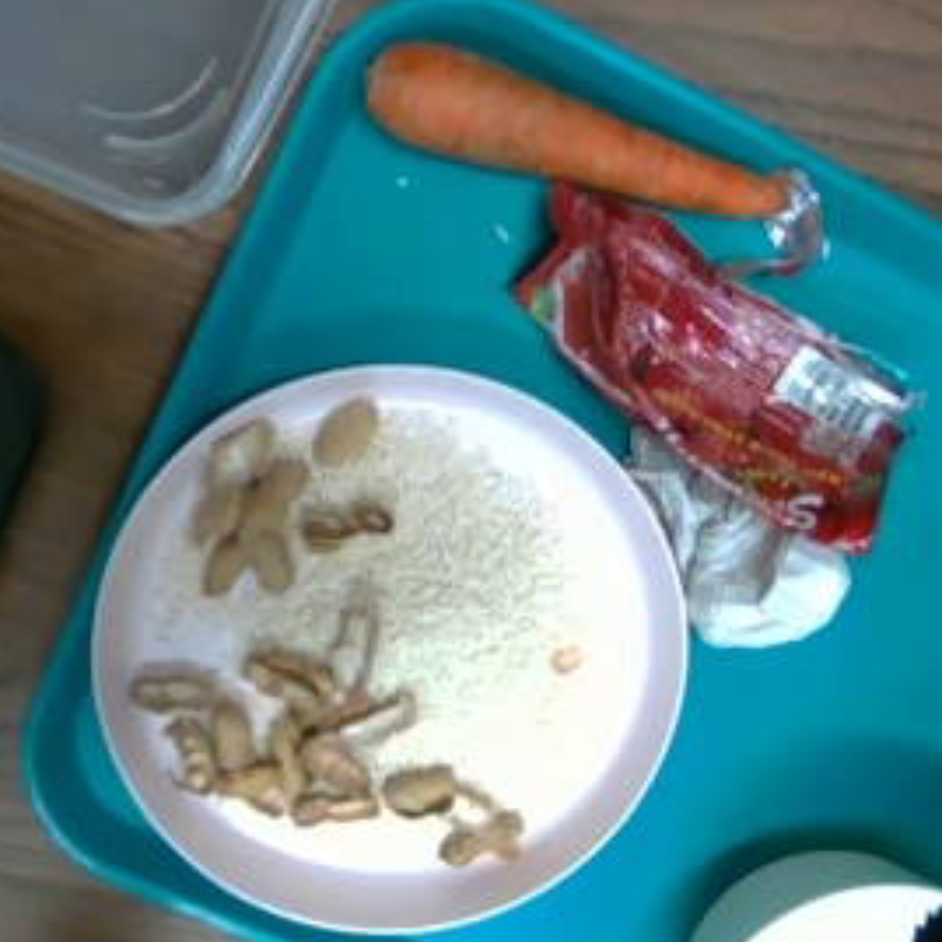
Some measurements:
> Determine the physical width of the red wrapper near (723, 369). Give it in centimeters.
About 5.3 cm.
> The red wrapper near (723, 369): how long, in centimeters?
About 12.3 cm.
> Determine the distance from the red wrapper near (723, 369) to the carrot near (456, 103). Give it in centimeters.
About 11.2 cm.
